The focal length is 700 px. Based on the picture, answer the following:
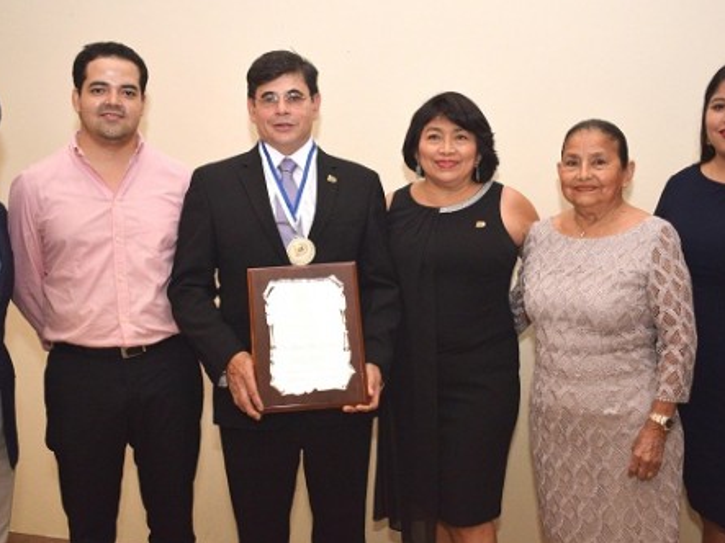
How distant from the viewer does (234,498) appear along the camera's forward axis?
7.20 feet

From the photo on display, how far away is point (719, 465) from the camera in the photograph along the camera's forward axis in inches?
87.1

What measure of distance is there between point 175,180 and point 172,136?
3.24 feet

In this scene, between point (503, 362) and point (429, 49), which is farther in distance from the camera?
point (429, 49)

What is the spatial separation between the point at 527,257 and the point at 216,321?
101 centimetres

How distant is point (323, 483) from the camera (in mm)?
2185

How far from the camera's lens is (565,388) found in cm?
214

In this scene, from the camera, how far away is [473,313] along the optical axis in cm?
225

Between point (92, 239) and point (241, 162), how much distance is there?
0.53 meters

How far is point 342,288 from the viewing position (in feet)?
6.66

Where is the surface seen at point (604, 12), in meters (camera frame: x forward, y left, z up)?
(2.74, -0.93, 1.00)

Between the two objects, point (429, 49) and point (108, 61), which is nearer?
point (108, 61)

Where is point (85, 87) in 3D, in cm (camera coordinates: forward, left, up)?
(224, 89, 59)

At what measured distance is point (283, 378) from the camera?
6.51 feet

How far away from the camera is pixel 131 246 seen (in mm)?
2213

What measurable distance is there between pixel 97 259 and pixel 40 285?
0.88 ft

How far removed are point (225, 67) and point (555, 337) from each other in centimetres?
191

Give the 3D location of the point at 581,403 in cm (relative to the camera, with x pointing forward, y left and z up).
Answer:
(211, -65, -39)

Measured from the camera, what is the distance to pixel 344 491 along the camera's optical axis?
7.20 feet

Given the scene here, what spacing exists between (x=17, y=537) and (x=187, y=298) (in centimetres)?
234

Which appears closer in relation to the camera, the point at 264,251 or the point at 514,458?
the point at 264,251
